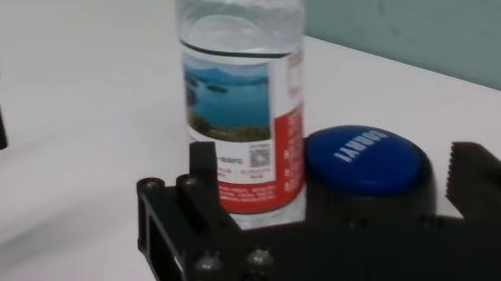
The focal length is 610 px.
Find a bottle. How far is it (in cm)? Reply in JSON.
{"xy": [243, 49], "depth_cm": 27.6}
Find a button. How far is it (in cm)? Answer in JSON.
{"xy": [367, 159], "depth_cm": 31.8}
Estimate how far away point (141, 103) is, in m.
0.554
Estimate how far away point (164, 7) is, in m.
0.823
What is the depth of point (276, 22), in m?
0.272
